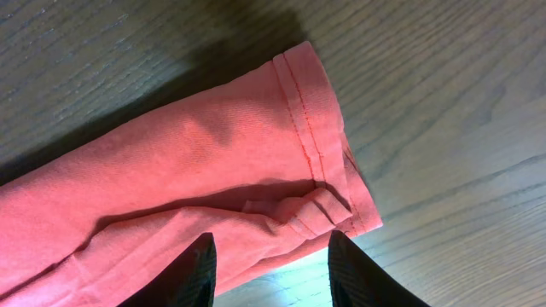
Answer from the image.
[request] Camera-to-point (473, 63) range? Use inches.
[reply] Looking through the camera, point (473, 63) is about 6.1 in away.
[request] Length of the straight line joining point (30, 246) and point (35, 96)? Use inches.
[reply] As the crow flies, point (30, 246) to point (35, 96) is 3.3 in.
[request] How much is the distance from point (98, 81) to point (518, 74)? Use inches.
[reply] Point (98, 81) and point (518, 74) are 9.1 in apart.
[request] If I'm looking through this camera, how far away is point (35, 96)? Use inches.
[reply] From the lens, point (35, 96) is about 5.1 in away.
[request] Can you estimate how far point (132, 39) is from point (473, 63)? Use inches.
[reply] The actual distance between point (473, 63) and point (132, 39) is close to 7.1 in.
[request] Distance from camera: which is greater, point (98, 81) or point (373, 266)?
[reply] Between point (98, 81) and point (373, 266), the greater distance from the camera belongs to point (98, 81).
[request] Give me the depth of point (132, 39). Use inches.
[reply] In camera coordinates, point (132, 39) has a depth of 4.9 in.
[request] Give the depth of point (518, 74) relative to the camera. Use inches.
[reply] The estimated depth of point (518, 74) from the camera is 6.4 in.
